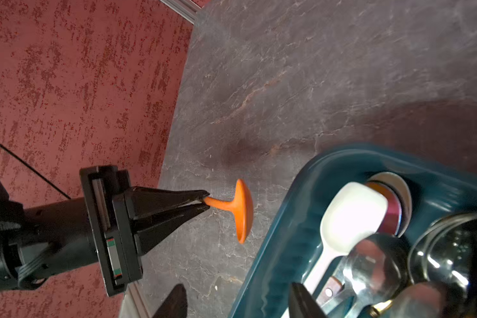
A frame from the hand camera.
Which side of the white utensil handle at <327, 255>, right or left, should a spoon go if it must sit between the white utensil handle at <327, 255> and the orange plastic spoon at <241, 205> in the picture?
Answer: Left
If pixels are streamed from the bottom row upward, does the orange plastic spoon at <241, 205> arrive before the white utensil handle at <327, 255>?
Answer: No
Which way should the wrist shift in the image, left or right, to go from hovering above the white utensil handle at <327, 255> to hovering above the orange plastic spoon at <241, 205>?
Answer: Left
